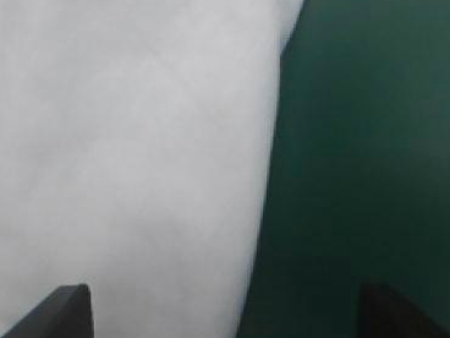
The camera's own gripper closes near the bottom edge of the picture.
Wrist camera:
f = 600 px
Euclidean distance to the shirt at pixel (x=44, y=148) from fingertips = 7 cm
